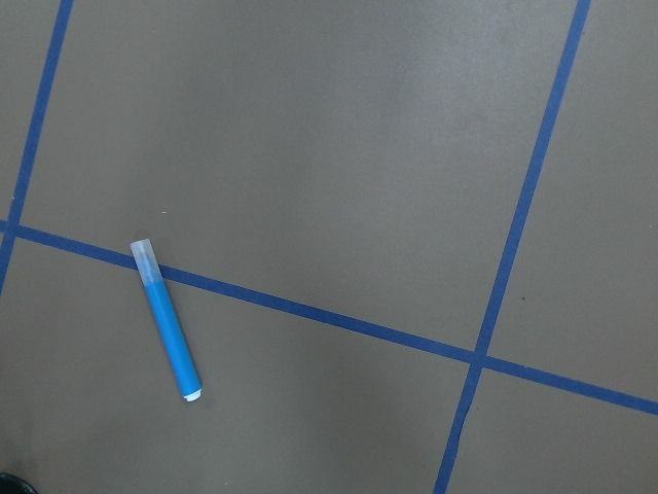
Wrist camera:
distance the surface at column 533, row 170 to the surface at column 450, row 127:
0.074 m
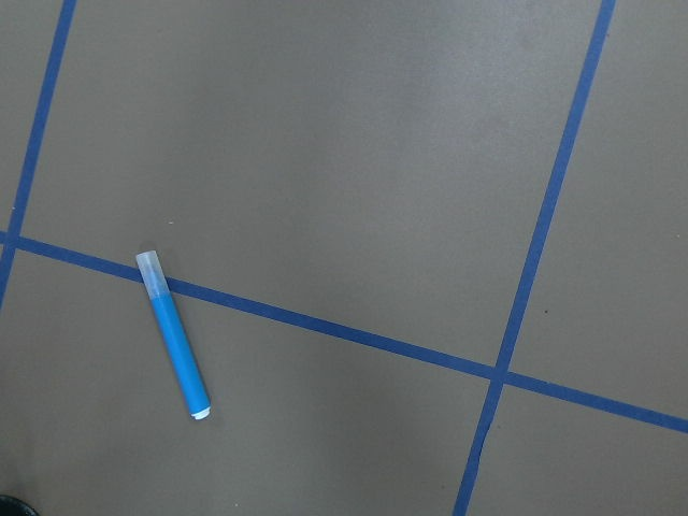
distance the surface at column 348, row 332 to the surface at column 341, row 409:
0.060 m
